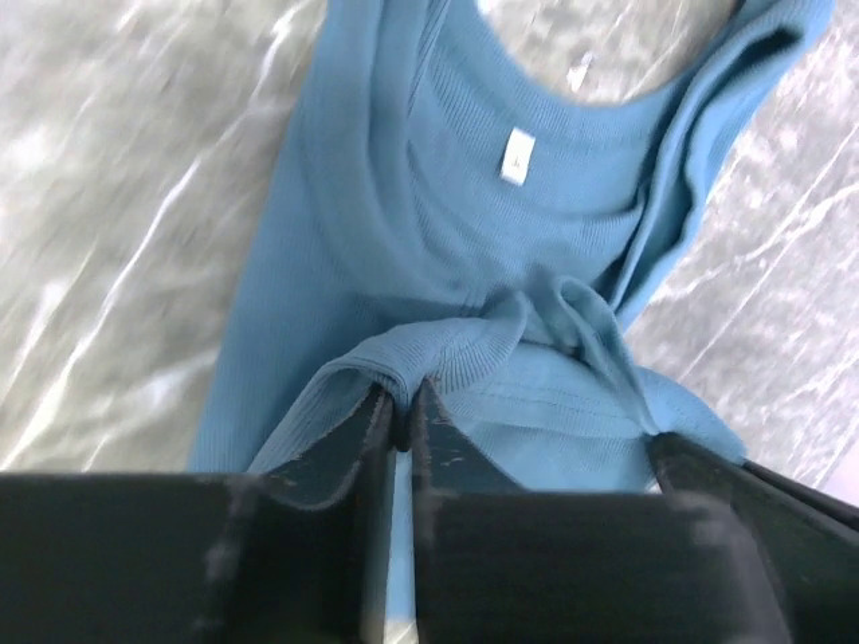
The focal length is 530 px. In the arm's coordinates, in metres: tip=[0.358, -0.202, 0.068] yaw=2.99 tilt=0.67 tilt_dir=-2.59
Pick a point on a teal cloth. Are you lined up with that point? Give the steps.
Teal cloth: at (404, 267)
Spot straight below the gripper: (340, 321)
Error right in the picture ≈ 0.022 m
Error up in the picture ≈ 0.019 m
Picture right, in the arm's axes = (cos(yaw), sin(yaw)) = (cos(2.99), sin(2.99)) = (-0.989, 0.151)
Picture up, in the arm's axes = (-sin(yaw), cos(yaw)) = (-0.151, -0.989)
Move = error right · picture right + error up · picture up = 0.022 · (-0.989, 0.151) + 0.019 · (-0.151, -0.989) = (-0.025, -0.015) m
Goal = tip + move = (0.358, -0.202) + (-0.025, -0.015) = (0.333, -0.217) m
Length of the move = √((-0.025)² + (-0.015)²) = 0.029 m
Lined up (within 0.02 m)? 0.029 ≥ 0.02, so no
